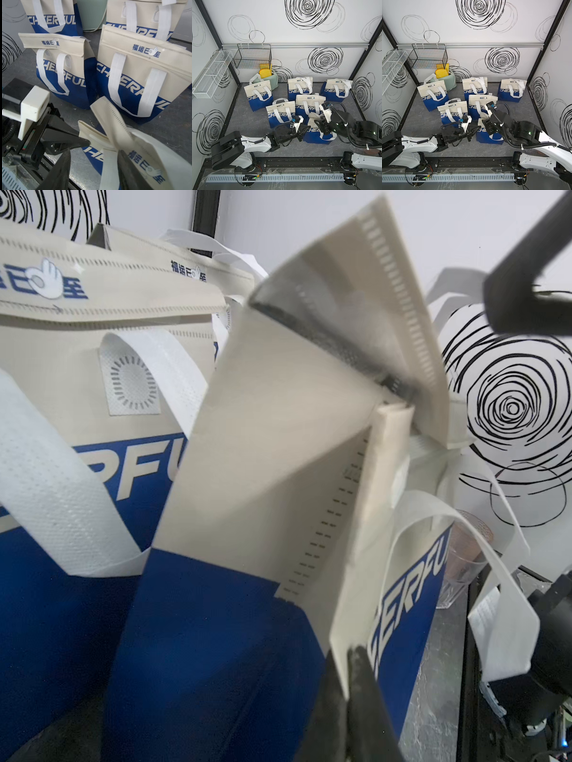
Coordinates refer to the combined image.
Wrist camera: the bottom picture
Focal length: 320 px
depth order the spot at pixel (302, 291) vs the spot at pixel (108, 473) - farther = spot at pixel (108, 473)
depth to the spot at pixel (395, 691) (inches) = 6
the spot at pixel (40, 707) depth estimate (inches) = 8
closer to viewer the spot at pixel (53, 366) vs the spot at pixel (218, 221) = spot at pixel (53, 366)
